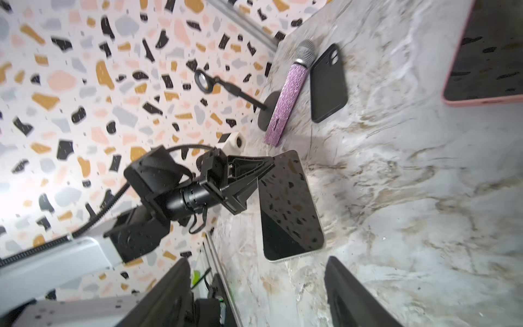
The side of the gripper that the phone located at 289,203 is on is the right.
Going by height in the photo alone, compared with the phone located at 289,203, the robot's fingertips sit lower.
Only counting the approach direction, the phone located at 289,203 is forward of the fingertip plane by 12.2 cm.
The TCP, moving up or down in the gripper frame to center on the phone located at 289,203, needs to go 6.0 cm down.
